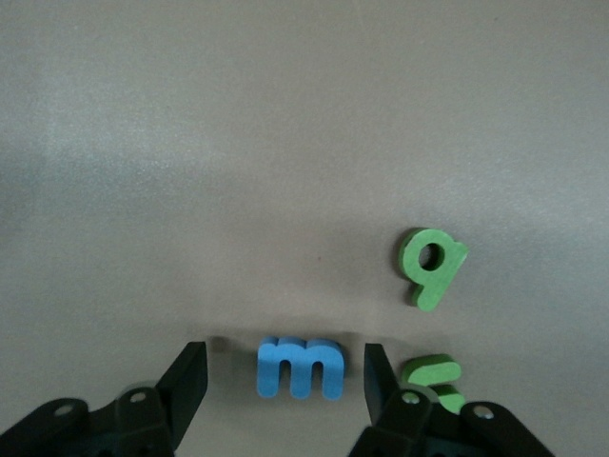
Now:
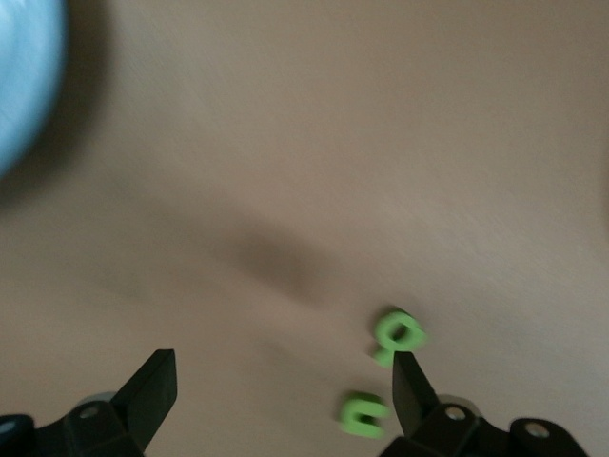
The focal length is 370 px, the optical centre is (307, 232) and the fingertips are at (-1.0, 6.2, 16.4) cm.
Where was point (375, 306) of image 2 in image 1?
[393, 233]
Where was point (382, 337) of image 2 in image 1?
[412, 271]
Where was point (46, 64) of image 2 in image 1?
out of view
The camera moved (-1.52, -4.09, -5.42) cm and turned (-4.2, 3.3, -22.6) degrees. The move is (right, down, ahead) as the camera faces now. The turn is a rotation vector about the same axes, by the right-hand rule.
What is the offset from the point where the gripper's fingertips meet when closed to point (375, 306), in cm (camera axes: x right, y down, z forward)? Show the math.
Same point in image 1: (393, 233)
Lens distortion: small
Without the rotation = (393, 233) rotated by (4.2, -3.3, 22.6) degrees = (370, 235)
Shift in y = 235 - 306 = -71 px
Pixels from centre = 235 - 232 = 3 px
Depth = (focal length * move down - pixels from centre * move ahead) / shift = (370 * (-4.09) - 3 * (-5.42)) / (-71) = (-1513.3 - (-16.26)) / (-71) = -1497.04 / (-71) = 21.1 cm
Right of the camera = (x - centre x) * depth / focal length = (375 - 307) * 21.1 / 370 = 3.9 cm
Down from the camera = (y - centre y) * depth / focal length = (306 - 232) * 21.1 / 370 = 4.2 cm
From the fingertips = (right, down, depth) - fingertips = (3.9, 4.2, 21.1) - (-1.0, 6.2, 16.4) = (4.9, -2.0, 4.7) cm
Between the fingers? no
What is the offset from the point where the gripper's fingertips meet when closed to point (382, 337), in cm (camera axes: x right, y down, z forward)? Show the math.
Same point in image 1: (412, 271)
Lens distortion: small
Without the rotation = (412, 271) rotated by (4.2, -3.3, 22.6) degrees = (372, 276)
Shift in y = 276 - 337 = -61 px
Pixels from centre = 276 - 232 = 44 px
Depth = (focal length * move down - pixels from centre * move ahead) / shift = (370 * (-4.09) - 44 * (-5.42)) / (-61) = (-1513.3 - (-238.48)) / (-61) = -1274.82 / (-61) = 20.9 cm
Right of the camera = (x - centre x) * depth / focal length = (382 - 307) * 20.9 / 370 = 4.2 cm
Down from the camera = (y - centre y) * depth / focal length = (337 - 232) * 20.9 / 370 = 5.9 cm
From the fingertips = (right, down, depth) - fingertips = (4.2, 5.9, 20.9) - (-1.0, 6.2, 16.4) = (5.2, -0.3, 4.5) cm
Between the fingers? no
